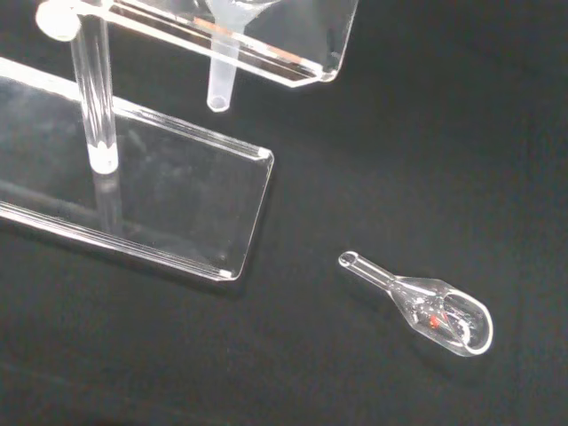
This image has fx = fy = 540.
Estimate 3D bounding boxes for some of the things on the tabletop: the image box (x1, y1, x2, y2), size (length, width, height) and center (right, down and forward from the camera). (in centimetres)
clear plastic scoop: [339, 251, 493, 357], [10.5, 3.1, 2.2], [8.4, 5.6, 34.7] cm

